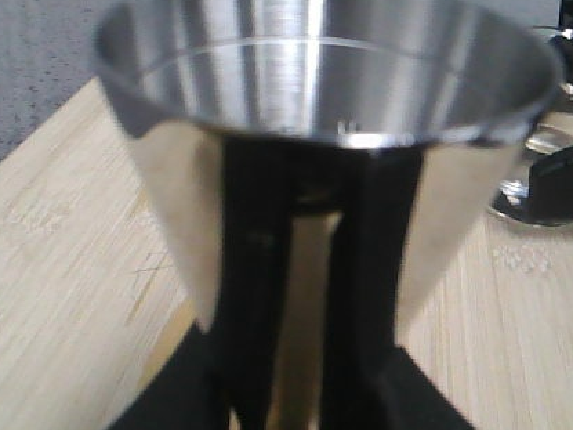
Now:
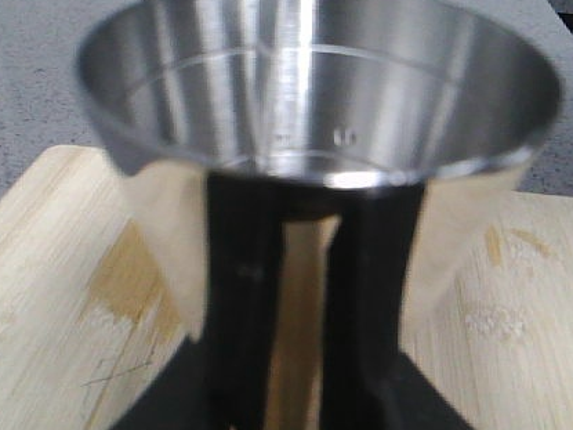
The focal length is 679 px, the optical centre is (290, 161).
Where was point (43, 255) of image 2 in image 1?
[94, 162]
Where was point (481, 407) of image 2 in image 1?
[505, 325]
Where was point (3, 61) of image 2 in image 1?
out of view
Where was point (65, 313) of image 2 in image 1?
[116, 212]
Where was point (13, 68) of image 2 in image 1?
[61, 6]
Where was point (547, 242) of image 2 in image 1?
out of view
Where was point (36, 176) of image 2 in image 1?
[87, 96]
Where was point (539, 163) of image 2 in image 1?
hidden
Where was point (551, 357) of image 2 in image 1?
out of view
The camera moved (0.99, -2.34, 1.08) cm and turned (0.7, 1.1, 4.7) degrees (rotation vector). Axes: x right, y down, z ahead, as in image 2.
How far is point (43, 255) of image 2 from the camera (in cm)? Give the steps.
Match in image 1: (94, 162)
Lens distortion: small
With the camera's turn undone = (94, 162) rotated by (-0.7, -1.1, -4.7) degrees = (81, 187)
Disparity in y = 187 - 255 = -68 px
Pixels from centre = 187 - 161 = 26 px
Depth = (focal length * move down - pixels from centre * move ahead) / disparity = (679 * (-2.34) - 26 * 1.08) / (-68) = (-1588.86 - 28.08) / (-68) = -1616.94 / (-68) = 23.8 cm
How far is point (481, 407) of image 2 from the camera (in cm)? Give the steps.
Match in image 1: (505, 325)
Lens distortion: small
With the camera's turn undone = (505, 325) rotated by (-0.7, -1.1, -4.7) degrees = (504, 315)
Disparity in y = 315 - 407 = -92 px
Pixels from centre = 315 - 161 = 154 px
Depth = (focal length * move down - pixels from centre * move ahead) / disparity = (679 * (-2.34) - 154 * 1.08) / (-92) = (-1588.86 - 166.32) / (-92) = -1755.18 / (-92) = 19.1 cm
